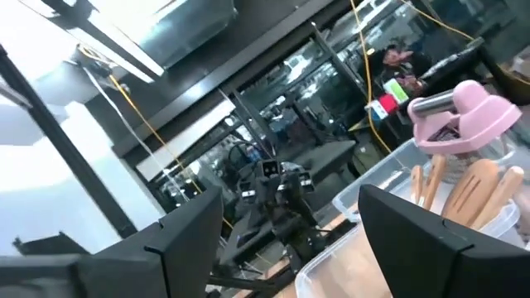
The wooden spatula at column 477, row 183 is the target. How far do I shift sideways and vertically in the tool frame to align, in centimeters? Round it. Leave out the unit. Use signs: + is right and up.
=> 22, -8
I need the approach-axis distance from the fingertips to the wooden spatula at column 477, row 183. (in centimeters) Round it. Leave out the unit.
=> 16
